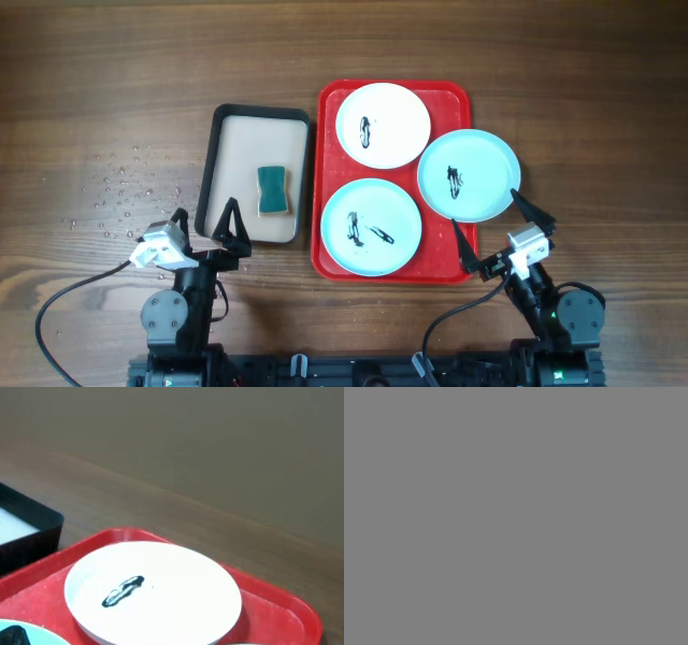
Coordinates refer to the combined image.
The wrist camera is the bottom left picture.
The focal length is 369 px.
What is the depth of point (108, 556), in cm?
42.8
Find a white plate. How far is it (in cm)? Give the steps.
Location: (152, 601)
Edge pixels: (65, 600), (241, 600)
Size in the image = 241 - 65 = 176 px
True size ≈ 17.9 cm
Distance from the camera = focal length * true size / size in the image = 369 * 17.9 / 176 = 37.5 cm
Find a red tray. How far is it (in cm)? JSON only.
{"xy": [284, 619], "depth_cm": 41.4}
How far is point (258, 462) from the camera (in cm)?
60.9
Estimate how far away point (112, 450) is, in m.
0.725
